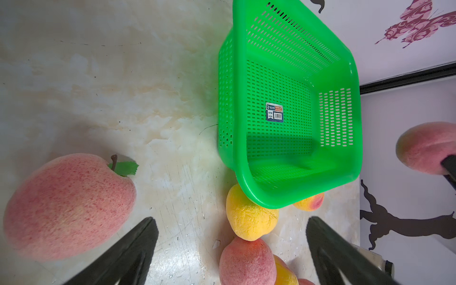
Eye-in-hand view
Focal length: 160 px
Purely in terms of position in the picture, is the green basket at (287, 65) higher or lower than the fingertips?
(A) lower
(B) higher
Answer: B
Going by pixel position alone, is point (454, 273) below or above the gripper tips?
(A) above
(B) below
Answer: B
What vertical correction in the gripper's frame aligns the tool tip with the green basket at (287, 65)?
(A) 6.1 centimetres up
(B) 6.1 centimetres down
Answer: A
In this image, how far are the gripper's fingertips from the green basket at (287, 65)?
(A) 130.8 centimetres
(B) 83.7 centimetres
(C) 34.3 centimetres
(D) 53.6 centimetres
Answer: C
